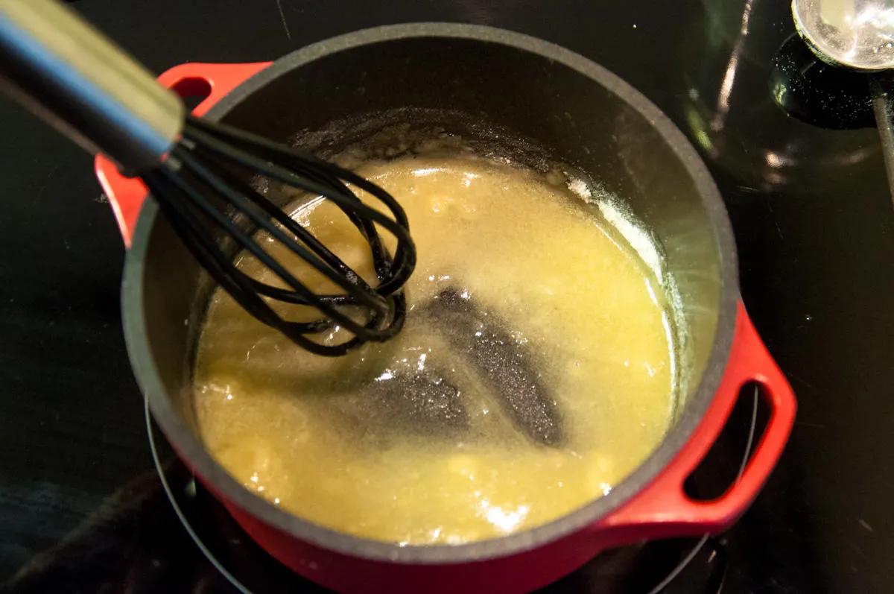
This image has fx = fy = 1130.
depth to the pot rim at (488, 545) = 320 millimeters
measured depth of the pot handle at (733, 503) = 341 millimeters
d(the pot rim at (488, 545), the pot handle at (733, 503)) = 78 millimeters
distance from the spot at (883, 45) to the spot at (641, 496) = 263 millimeters
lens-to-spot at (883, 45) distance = 489 millimeters
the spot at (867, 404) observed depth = 439 millimeters
